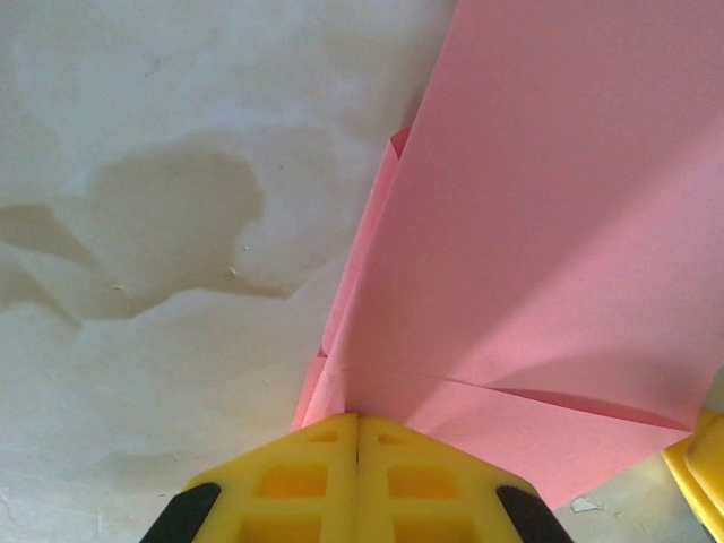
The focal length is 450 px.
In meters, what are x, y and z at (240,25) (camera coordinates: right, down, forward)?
(-0.016, -0.035, 0.062)

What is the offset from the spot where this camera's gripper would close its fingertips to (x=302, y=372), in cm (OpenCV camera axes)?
(-1.1, -1.5, -0.8)

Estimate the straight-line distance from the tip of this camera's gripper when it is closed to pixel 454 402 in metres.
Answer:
0.022

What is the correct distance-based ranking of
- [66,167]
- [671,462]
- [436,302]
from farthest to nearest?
1. [671,462]
2. [436,302]
3. [66,167]

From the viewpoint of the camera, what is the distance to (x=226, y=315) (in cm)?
7.8

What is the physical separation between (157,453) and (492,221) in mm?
77

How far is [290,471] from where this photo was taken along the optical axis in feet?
0.233

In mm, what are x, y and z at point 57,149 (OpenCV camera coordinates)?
(-43, -18, 63)

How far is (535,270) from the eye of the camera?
87 millimetres

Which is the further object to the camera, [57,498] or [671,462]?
[671,462]

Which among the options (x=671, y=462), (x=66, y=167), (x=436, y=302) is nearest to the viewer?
(x=66, y=167)

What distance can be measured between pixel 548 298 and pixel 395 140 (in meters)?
0.045

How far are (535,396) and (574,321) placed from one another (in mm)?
19

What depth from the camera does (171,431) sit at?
84 mm

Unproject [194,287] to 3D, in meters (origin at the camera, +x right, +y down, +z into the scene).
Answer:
(-0.027, 0.002, 0.075)

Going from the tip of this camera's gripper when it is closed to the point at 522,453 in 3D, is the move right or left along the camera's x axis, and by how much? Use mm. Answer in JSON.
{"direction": "right", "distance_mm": 38}

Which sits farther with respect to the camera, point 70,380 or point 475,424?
point 475,424

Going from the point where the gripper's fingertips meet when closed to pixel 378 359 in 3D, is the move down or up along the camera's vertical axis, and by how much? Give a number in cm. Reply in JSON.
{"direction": "up", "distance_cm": 1.8}

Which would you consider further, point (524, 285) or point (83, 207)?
point (524, 285)

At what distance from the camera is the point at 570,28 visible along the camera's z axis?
71 mm

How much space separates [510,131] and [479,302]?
32mm

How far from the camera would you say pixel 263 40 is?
2.51 inches

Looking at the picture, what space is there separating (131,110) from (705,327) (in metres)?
0.123

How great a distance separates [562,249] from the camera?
8.6cm

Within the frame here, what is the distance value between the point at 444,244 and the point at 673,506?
0.121 m

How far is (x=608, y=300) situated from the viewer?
0.304ft

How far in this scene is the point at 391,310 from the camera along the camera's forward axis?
84 millimetres
